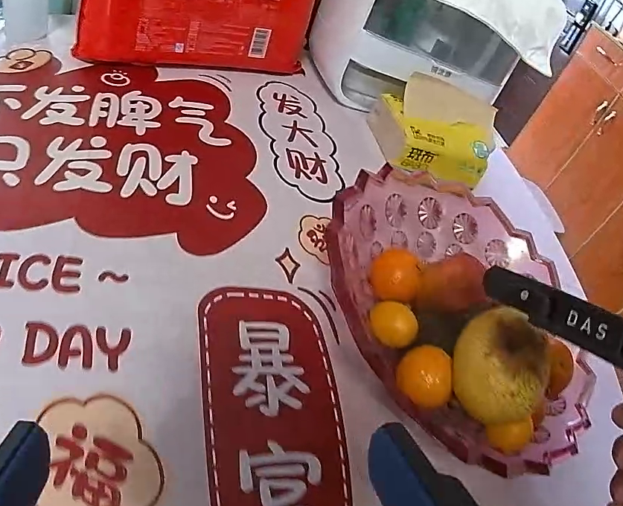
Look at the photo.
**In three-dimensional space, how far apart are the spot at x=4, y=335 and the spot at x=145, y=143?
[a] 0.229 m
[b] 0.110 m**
[a] 0.229 m

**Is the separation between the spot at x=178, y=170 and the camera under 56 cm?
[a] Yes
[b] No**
[a] Yes

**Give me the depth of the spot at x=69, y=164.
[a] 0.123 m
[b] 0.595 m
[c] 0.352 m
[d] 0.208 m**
[c] 0.352 m

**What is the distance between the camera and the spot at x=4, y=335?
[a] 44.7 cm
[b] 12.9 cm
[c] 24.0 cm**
[c] 24.0 cm

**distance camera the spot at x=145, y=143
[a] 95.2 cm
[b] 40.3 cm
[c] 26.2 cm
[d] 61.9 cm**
[b] 40.3 cm

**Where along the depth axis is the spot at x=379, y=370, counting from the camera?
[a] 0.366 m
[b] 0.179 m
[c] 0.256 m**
[c] 0.256 m

